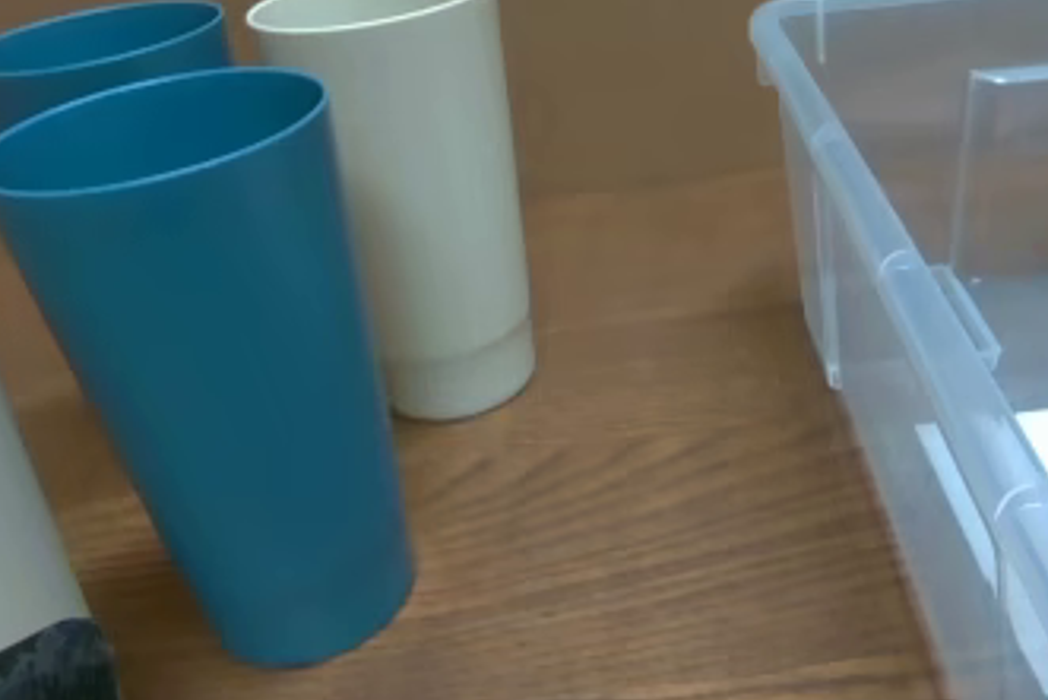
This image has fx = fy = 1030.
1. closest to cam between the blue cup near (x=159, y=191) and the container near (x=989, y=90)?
the blue cup
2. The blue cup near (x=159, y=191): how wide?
~74 millimetres
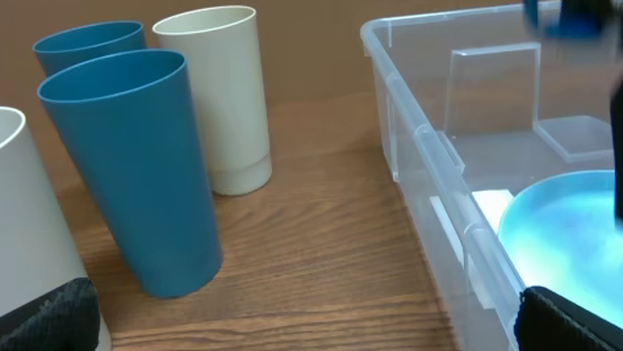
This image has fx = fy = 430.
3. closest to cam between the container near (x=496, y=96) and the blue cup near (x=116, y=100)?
the blue cup
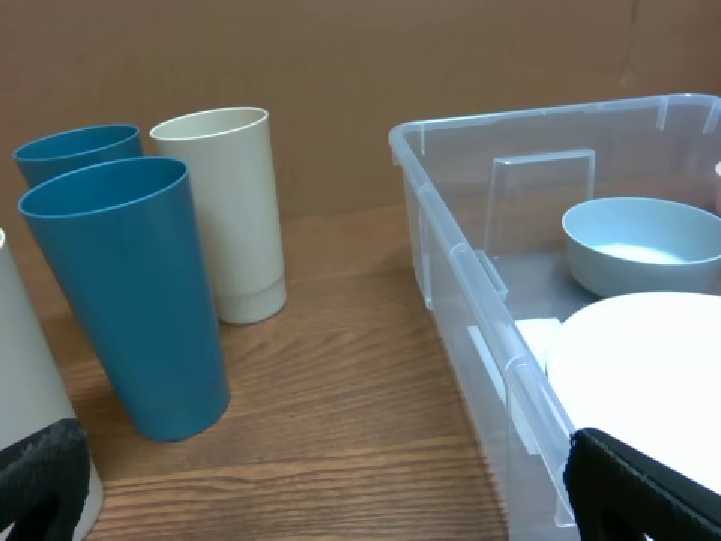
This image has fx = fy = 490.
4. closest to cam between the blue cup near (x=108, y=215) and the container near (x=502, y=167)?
the blue cup
